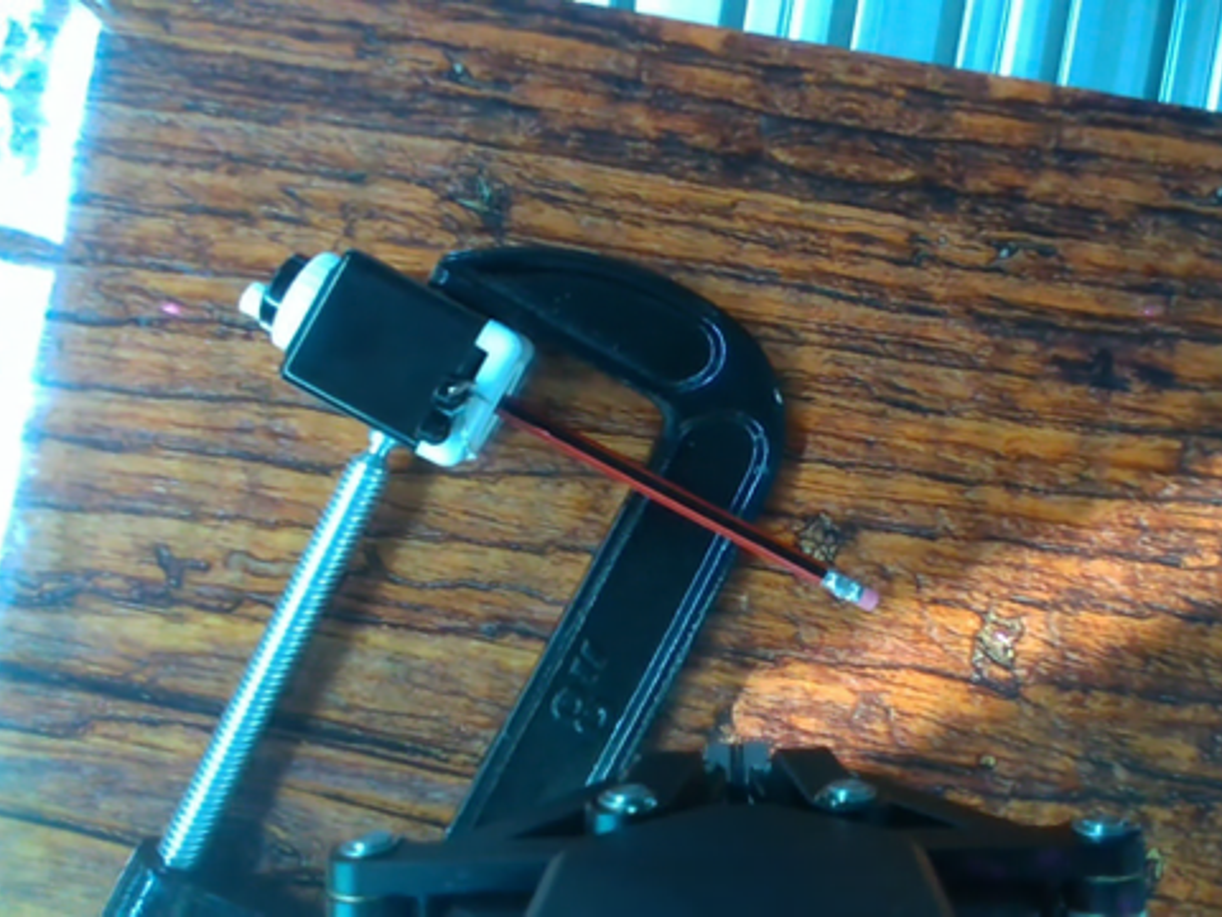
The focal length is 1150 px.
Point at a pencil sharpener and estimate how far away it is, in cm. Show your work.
Pixel: (400, 355)
Opposite edges: (270, 283), (495, 408)
Span in pixels = sqrt((495 - 270)**2 + (408 - 283)**2) = 257 px
Real span ~ 7.7 cm
Depth = focal length * real span / span in pixels = 1150 * 7.7 / 257 = 34.5 cm
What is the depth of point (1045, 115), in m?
0.427
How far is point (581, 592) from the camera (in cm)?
41.1
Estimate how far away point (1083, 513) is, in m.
0.430
